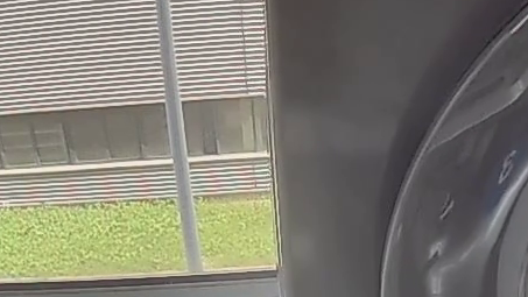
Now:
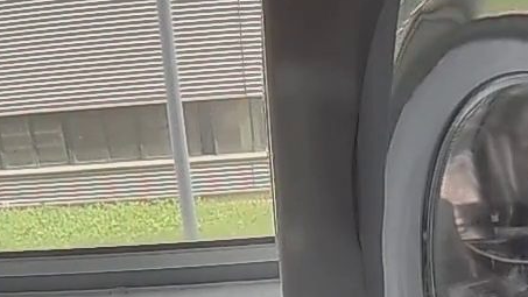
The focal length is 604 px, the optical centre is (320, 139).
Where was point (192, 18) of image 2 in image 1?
[193, 14]
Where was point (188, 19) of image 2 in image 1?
[188, 15]
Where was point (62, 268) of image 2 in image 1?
out of view
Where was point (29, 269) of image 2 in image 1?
out of view
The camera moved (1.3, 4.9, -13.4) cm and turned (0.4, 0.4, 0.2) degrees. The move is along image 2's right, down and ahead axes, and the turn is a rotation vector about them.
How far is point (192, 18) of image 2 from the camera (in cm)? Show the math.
Match in image 1: (193, 14)
Lens distortion: small
Corrected for the turn = (193, 14) rotated by (-0.4, -0.4, -0.2) degrees = (188, 19)
Disparity in x = 188 - 192 = -4 px, too small to triangulate
Estimated depth ≈ 111.1 cm
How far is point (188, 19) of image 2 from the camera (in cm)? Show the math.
Match in image 1: (188, 15)
Lens distortion: small
Corrected for the turn = (188, 15) rotated by (-0.4, -0.4, -0.2) degrees = (183, 20)
Disparity in x = 183 - 188 = -5 px, too small to triangulate
Estimated depth ≈ 111.2 cm
